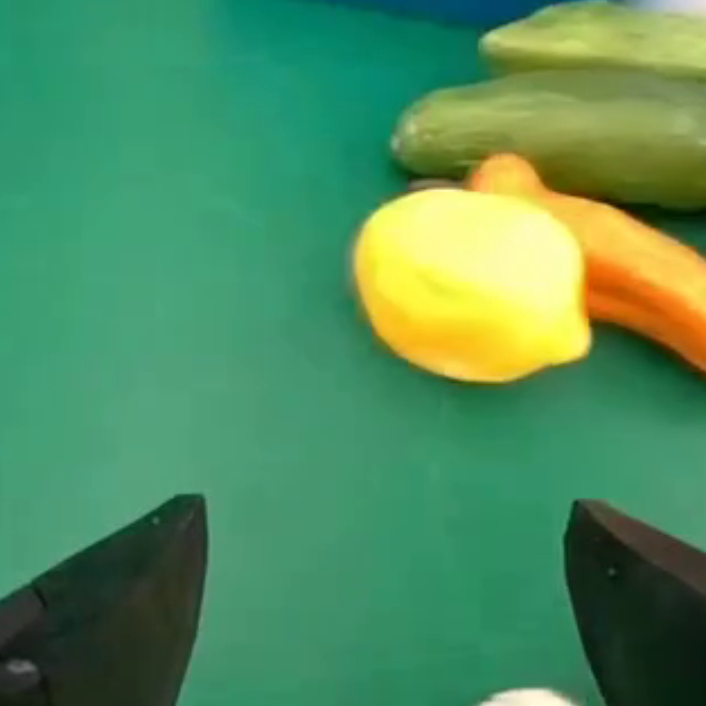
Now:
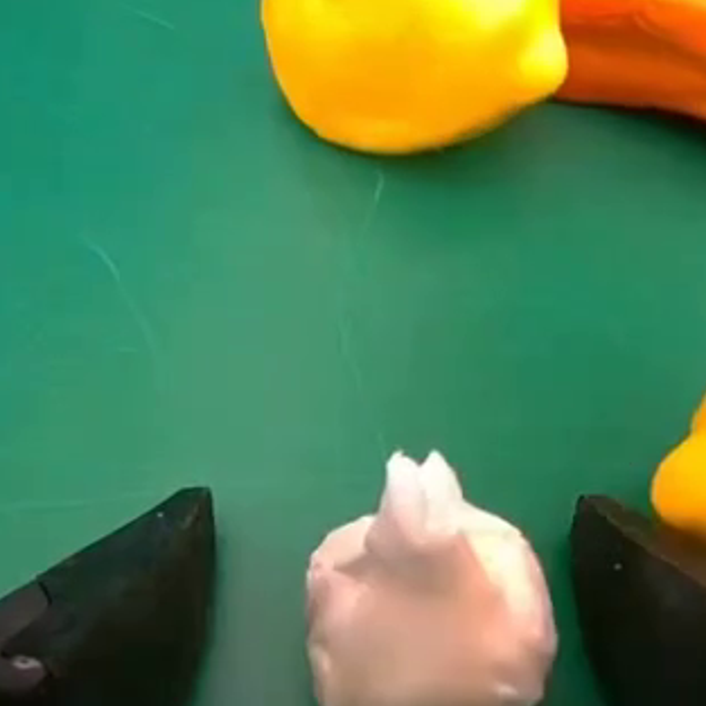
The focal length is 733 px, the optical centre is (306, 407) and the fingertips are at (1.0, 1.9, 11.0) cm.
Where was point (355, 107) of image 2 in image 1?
[436, 349]
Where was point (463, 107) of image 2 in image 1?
[517, 364]
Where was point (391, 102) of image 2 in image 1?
[463, 350]
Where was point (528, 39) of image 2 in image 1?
[565, 328]
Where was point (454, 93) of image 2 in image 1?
[511, 355]
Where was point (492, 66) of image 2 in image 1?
[541, 343]
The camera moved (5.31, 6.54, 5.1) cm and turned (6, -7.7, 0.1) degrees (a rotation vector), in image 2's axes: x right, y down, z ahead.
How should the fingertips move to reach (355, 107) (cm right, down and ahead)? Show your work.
Match in image 1: (436, 349)
Lens distortion: small
Without the rotation = (436, 349) rotated by (-6, 7.7, -0.1) degrees = (540, 425)
Shift in y = 425 − 107 = 318 px
Pixels from centre = 425 − 407 = 18 px
Depth = (focal length × move down − pixels from centre × move ahead) ÷ shift = (733 × 6.54 − 18 × 5.1) ÷ 318 = (4793.82 − 91.8) ÷ 318 = 4702.02 ÷ 318 = 14.8 cm
Right of the camera = (x − centre x) × depth ÷ focal length = (355 − 306) × 14.8 ÷ 733 = 1.0 cm
Down from the camera = (y − centre y) × depth ÷ focal length = (107 − 407) × 14.8 ÷ 733 = -6.1 cm
From the fingertips = (right, down, depth) − fingertips = (1.0, -6.1, 14.8) − (1.0, 1.9, 11.0) = (0.0, -8.0, 3.8) cm
Would the fingertips close on that exact spot? no
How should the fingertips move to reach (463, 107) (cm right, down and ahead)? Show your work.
Match in image 1: (517, 364)
Lens distortion: small
Without the rotation = (517, 364) rotated by (-6, 7.7, -0.1) degrees = (629, 440)
Shift in y = 440 − 107 = 333 px
Pixels from centre = 440 − 407 = 33 px
Depth = (focal length × move down − pixels from centre × move ahead) ÷ shift = (733 × 6.54 − 33 × 5.1) ÷ 333 = (4793.82 − 168.3) ÷ 333 = 4625.52 ÷ 333 = 13.9 cm
Right of the camera = (x − centre x) × depth ÷ focal length = (463 − 306) × 13.9 ÷ 733 = 3.0 cm
Down from the camera = (y − centre y) × depth ÷ focal length = (107 − 407) × 13.9 ÷ 733 = -5.7 cm
From the fingertips = (right, down, depth) − fingertips = (3.0, -5.7, 13.9) − (1.0, 1.9, 11.0) = (2.0, -7.6, 2.9) cm
Would the fingertips close on that exact spot? no
